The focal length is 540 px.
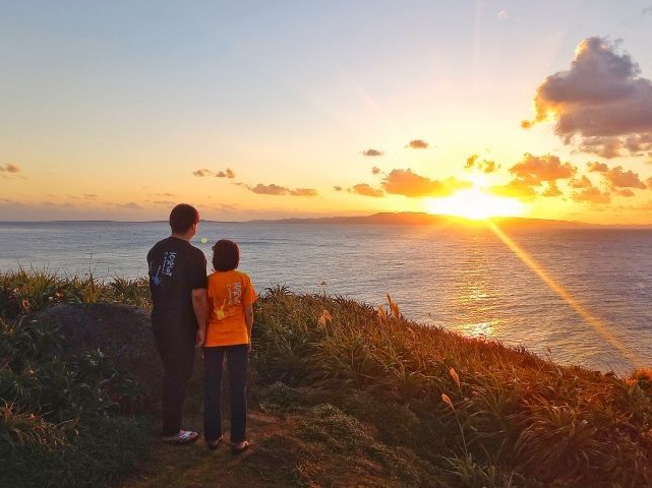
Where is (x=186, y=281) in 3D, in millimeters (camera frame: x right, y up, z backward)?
(-1525, -408, -6004)

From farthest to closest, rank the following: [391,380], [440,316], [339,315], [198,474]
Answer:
[440,316]
[339,315]
[391,380]
[198,474]

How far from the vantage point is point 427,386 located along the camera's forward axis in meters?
7.87

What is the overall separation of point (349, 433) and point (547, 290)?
43404 mm

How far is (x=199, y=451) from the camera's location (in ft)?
19.4

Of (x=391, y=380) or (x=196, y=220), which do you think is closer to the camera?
(x=196, y=220)

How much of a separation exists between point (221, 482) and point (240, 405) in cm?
84

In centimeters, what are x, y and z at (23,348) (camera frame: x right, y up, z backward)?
(-376, -130, -690)

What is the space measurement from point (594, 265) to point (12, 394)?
8298cm

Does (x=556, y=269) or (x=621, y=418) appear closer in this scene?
(x=621, y=418)

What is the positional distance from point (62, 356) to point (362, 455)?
3.84 metres

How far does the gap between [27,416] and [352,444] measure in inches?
134

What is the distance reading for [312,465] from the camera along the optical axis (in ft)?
18.8

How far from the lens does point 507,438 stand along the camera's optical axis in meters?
6.76

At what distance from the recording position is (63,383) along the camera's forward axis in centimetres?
621

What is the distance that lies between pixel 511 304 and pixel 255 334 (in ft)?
98.5

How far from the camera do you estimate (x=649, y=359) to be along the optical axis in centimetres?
2148

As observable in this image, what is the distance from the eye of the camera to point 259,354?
29.7 ft

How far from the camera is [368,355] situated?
844 centimetres

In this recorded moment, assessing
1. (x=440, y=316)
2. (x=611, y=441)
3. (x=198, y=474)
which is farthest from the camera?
(x=440, y=316)

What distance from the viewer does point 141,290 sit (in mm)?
12063

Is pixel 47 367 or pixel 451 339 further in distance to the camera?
pixel 451 339

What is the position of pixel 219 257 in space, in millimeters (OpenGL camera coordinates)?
(-1172, -152, -6007)
